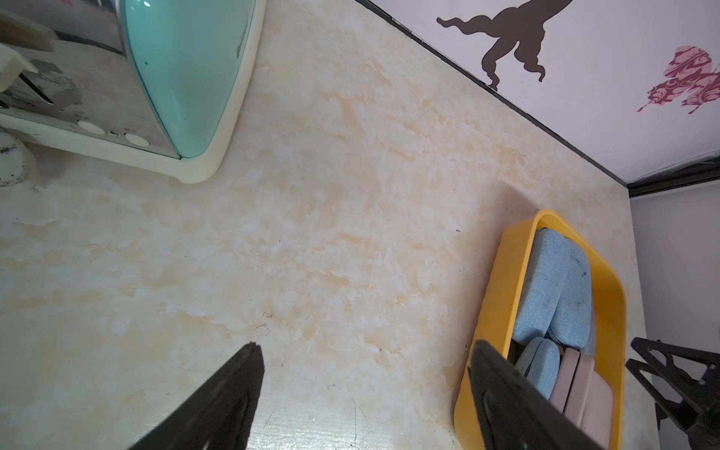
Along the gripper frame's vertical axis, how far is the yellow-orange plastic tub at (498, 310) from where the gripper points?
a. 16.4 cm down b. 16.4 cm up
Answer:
a
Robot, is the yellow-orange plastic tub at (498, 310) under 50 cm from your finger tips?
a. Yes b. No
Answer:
a
